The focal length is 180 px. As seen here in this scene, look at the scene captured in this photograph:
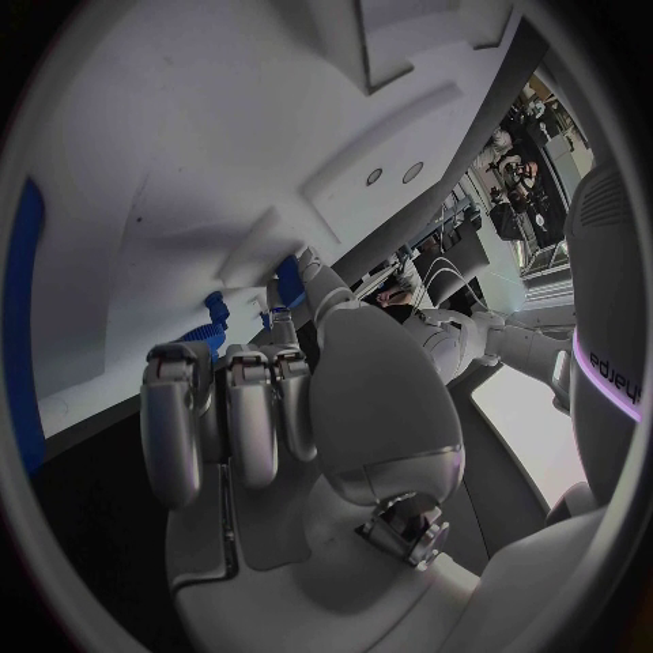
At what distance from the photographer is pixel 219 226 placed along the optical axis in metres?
0.071

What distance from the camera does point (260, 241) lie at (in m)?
0.092

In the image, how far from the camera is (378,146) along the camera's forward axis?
0.076m

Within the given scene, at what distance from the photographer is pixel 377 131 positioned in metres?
0.072

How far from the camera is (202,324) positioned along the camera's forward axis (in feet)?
0.440

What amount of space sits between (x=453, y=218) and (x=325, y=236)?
142.0cm

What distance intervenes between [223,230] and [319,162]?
0.053 m

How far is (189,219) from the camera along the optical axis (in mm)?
55

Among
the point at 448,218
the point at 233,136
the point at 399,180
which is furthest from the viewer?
the point at 448,218

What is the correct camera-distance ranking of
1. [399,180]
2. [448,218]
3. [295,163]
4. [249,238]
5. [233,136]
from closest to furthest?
[233,136] → [295,163] → [249,238] → [399,180] → [448,218]

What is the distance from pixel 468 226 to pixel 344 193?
58.90 inches

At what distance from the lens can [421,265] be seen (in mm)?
1237

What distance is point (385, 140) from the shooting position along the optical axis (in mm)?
75

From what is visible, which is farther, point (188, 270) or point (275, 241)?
point (275, 241)

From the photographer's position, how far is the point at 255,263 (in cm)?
10.5

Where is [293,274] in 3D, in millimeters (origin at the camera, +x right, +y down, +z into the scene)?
(-20, -29, 125)

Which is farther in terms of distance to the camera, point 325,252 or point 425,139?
point 325,252

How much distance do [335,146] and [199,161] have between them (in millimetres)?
61

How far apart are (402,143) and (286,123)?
73mm

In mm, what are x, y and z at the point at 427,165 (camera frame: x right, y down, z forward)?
(94, -115, 123)

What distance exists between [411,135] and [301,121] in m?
0.072

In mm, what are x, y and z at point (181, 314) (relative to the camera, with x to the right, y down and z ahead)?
(-94, -6, 102)
